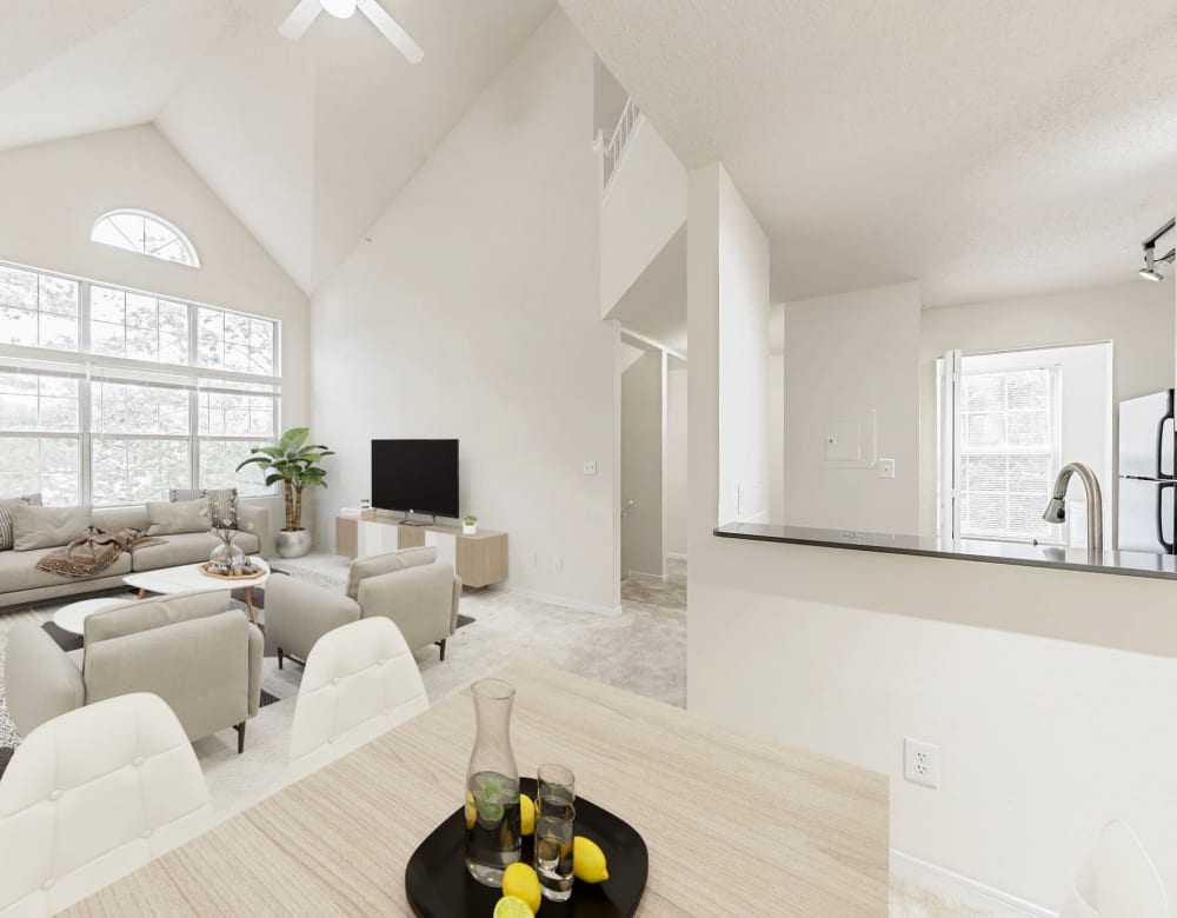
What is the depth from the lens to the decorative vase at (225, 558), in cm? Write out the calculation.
Opposite edges: (208, 561), (246, 561)
Physical span parallel to the image plane ≈ 27.4 cm
Apparent span = 246 - 208 = 38 px
Focal length ≈ 530 px
Distance from the camera = focal length * physical span / apparent span = 530 * 27.4 / 38 = 382.2 cm
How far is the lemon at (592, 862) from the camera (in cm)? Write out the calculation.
Opposite edges: (589, 838), (589, 884)
Physical span parallel to the image plane ≈ 6.2 cm
Apparent span = 884 - 838 = 46 px
Distance from the camera = focal length * physical span / apparent span = 530 * 6.2 / 46 = 71.4 cm
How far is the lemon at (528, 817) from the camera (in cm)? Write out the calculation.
Opposite edges: (526, 794), (526, 836)
Physical span parallel to the image plane ≈ 6.4 cm
Apparent span = 836 - 794 = 42 px
Distance from the camera = focal length * physical span / apparent span = 530 * 6.4 / 42 = 80.8 cm
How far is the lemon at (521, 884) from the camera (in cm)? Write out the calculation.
Opposite edges: (512, 863), (535, 914)
Physical span parallel to the image plane ≈ 7.2 cm
Apparent span = sqrt((535 - 512)^2 + (914 - 863)^2) = 56 px
Distance from the camera = focal length * physical span / apparent span = 530 * 7.2 / 56 = 68.1 cm
